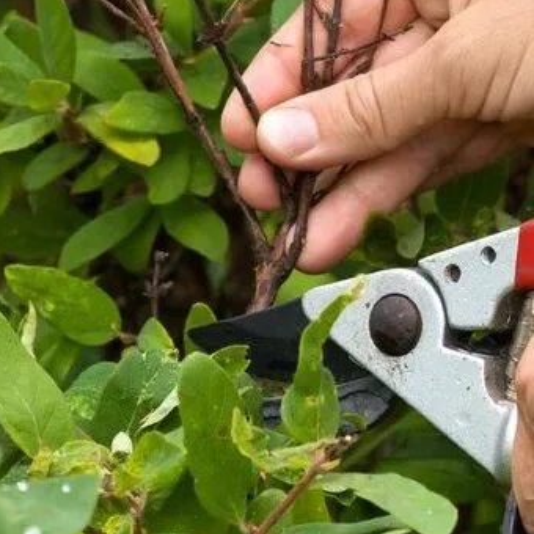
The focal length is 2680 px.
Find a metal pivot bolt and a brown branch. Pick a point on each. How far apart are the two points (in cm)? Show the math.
Metal pivot bolt: at (395, 324), depth ~ 77.2 cm
Brown branch: at (175, 79), depth ~ 81.3 cm
Difference across the image ~ 9.7 cm
Depth difference = 81.3 - 77.2 = 4.1 cm
Total distance = sqrt(difference across the image**2 + depth difference**2) = sqrt(9.7**2 + 4.1**2) = 10.5 cm
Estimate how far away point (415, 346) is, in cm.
77.1
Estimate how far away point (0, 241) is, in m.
0.899
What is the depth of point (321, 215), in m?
0.827
